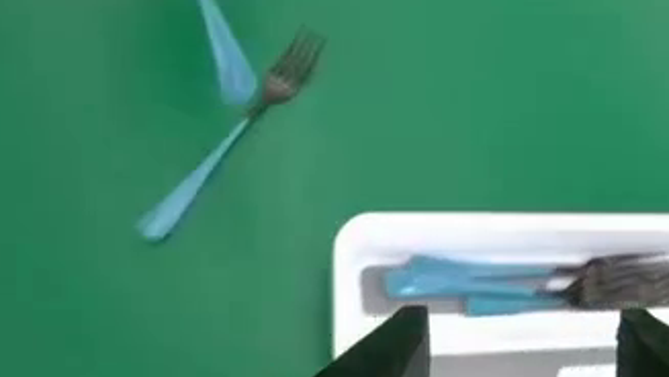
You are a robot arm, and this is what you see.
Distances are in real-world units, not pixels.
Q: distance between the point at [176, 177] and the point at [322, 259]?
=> 10.2 centimetres
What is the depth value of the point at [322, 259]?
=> 41.6 centimetres
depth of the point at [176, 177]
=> 43.1 centimetres
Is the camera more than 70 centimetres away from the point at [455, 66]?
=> no
